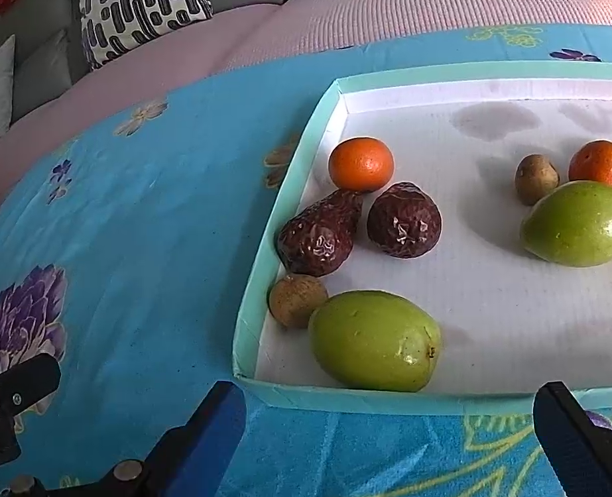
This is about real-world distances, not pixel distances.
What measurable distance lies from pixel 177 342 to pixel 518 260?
182 millimetres

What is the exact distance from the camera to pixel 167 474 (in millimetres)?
72

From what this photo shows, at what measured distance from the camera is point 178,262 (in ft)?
0.855

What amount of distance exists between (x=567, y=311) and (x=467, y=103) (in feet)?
0.592

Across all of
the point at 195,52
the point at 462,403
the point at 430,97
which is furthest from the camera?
the point at 195,52

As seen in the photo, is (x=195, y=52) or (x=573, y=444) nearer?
(x=573, y=444)

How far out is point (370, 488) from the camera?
13.1 centimetres

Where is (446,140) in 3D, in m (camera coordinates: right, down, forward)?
(0.088, -0.071, 0.245)

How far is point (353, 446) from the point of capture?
146mm

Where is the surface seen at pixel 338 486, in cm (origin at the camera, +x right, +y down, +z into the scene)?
(0.9, 9.0, 13.6)

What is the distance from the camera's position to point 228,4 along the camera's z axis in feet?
3.012

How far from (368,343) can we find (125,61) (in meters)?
0.951

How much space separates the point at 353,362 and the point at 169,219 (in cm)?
21.2

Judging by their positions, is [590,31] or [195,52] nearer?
[590,31]

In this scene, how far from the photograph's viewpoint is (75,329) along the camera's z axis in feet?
0.843

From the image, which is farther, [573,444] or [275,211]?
[275,211]

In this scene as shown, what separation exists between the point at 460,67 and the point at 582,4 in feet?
1.072

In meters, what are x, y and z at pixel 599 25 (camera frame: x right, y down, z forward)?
(0.310, -0.264, 0.317)

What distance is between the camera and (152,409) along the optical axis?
0.191 meters

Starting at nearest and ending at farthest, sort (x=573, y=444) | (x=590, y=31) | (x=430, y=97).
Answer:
1. (x=573, y=444)
2. (x=430, y=97)
3. (x=590, y=31)

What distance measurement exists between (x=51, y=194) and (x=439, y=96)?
460 millimetres

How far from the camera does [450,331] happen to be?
0.163 m

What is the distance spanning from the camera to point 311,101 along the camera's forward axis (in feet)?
1.143
